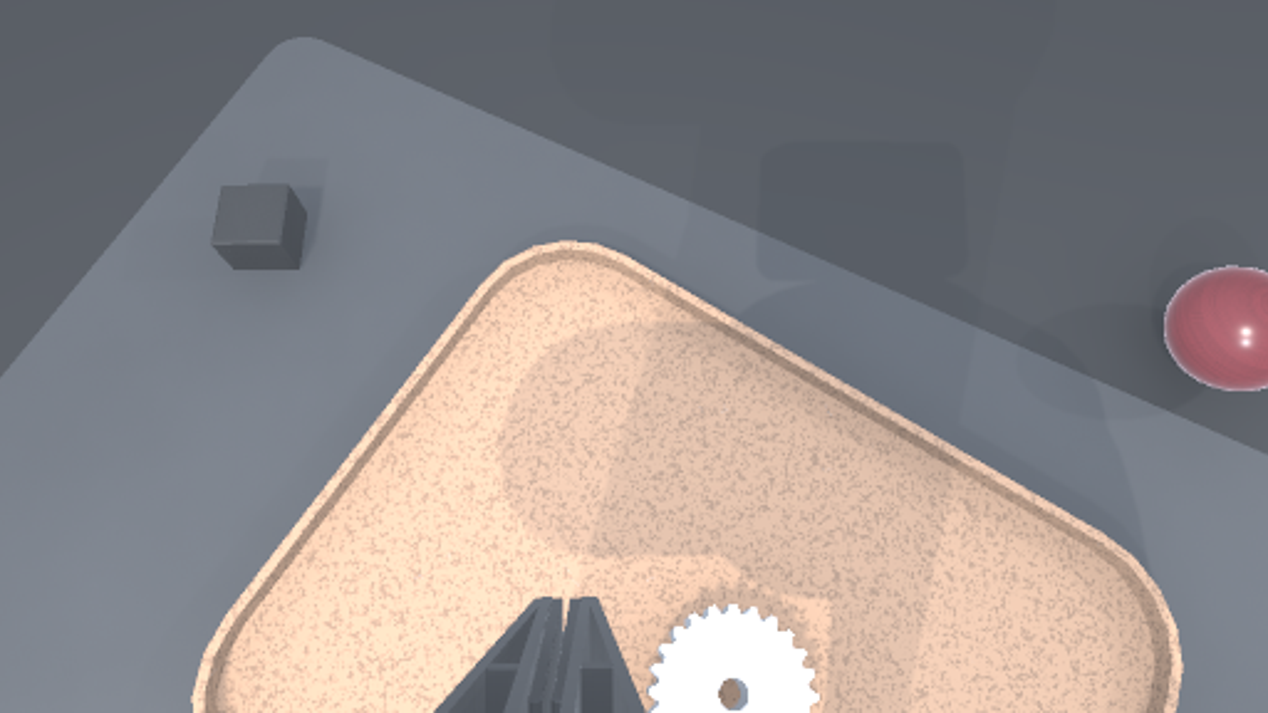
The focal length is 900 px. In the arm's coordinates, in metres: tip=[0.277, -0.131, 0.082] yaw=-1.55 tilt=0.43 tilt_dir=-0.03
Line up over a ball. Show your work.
Ball: pixel (1237, 328)
Going straight down, the gripper lands at: (584, 648)
Offset right in the picture ≈ 0.194 m
Offset up in the picture ≈ 0.086 m
Picture right, in the arm's axes = (cos(yaw), sin(yaw)) = (cos(-1.55), sin(-1.55)) = (0.021, -1.000)
Picture up, in the arm's axes = (-sin(yaw), cos(yaw)) = (1.000, 0.021)
Move = offset right × picture right + offset up × picture up = 0.194 × (0.021, -1.000) + 0.086 × (1.000, 0.021) = (0.090, -0.192) m
Goal = tip + move = (0.277, -0.131) + (0.090, -0.192) = (0.367, -0.323) m
Distance to move = √(0.090² + (-0.192)²) = 0.212 m
Already lined up (within 0.02 m)? 0.212 ≥ 0.02, so no
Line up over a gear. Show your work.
Gear: pixel (731, 657)
Going straight down, the gripper lands at: (584, 648)
Offset right in the picture ≈ 0.039 m
Offset up in the picture ≈ -0.003 m
Picture right, in the arm's axes = (cos(yaw), sin(yaw)) = (cos(-1.55), sin(-1.55)) = (0.021, -1.000)
Picture up, in the arm's axes = (-sin(yaw), cos(yaw)) = (1.000, 0.021)
Move = offset right × picture right + offset up × picture up = 0.039 × (0.021, -1.000) + (-0.003) × (1.000, 0.021) = (-0.002, -0.039) m
Goal = tip + move = (0.277, -0.131) + (-0.002, -0.039) = (0.275, -0.170) m
Distance to move = √((-0.002)² + (-0.039)²) = 0.039 m
Already lined up (within 0.02 m)? 0.039 ≥ 0.02, so no
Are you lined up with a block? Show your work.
Block: pixel (258, 229)
Going straight down, the gripper lands at: (584, 648)
Offset right in the picture ≈ -0.106 m
Offset up in the picture ≈ 0.121 m
Picture right, in the arm's axes = (cos(yaw), sin(yaw)) = (cos(-1.55), sin(-1.55)) = (0.021, -1.000)
Picture up, in the arm's axes = (-sin(yaw), cos(yaw)) = (1.000, 0.021)
Move = offset right × picture right + offset up × picture up = -0.106 × (0.021, -1.000) + 0.121 × (1.000, 0.021) = (0.119, 0.109) m
Goal = tip + move = (0.277, -0.131) + (0.119, 0.109) = (0.396, -0.022) m
Distance to move = √(0.119² + 0.109²) = 0.161 m
Lined up (within 0.02 m)? 0.161 ≥ 0.02, so no
